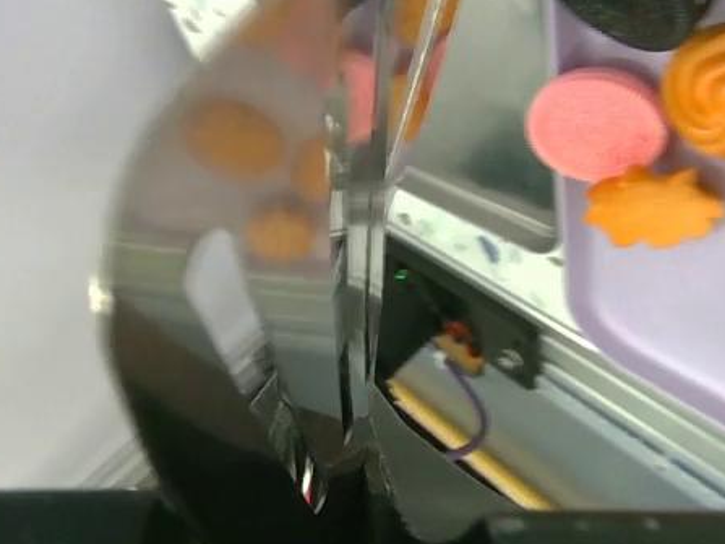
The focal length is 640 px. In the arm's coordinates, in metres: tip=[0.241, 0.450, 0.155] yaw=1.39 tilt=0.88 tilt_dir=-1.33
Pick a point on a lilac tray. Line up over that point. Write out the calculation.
Lilac tray: pixel (673, 328)
Going straight down, the gripper lands at: (661, 85)
Gap right in the image ≈ 0.062 m
Gap up in the image ≈ -0.112 m
Image right, in the arm's axes = (cos(yaw), sin(yaw)) = (cos(1.39), sin(1.39)) = (0.180, 0.984)
Image up, in the arm's axes = (-sin(yaw), cos(yaw)) = (-0.984, 0.180)
Move = gap right × image right + gap up × image up = 0.062 × (0.180, 0.984) + (-0.112) × (-0.984, 0.180) = (0.121, 0.041) m
Target = tip + move = (0.241, 0.450) + (0.121, 0.041) = (0.362, 0.491) m
Length of the move = √(0.121² + 0.041²) = 0.128 m
Lined up already (within 0.02 m)? 0.128 ≥ 0.02, so no
